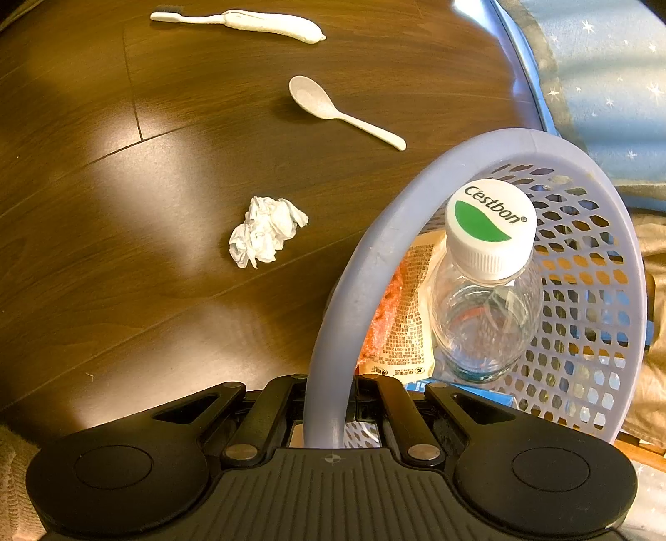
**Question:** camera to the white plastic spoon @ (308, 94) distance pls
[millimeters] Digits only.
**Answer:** 245

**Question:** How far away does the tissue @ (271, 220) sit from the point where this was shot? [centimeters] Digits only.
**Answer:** 23.2

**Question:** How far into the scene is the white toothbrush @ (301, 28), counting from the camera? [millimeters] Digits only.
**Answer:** 225

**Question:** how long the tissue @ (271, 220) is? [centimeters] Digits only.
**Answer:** 6.2

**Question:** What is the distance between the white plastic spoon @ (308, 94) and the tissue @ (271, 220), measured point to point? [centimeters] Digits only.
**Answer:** 13.0

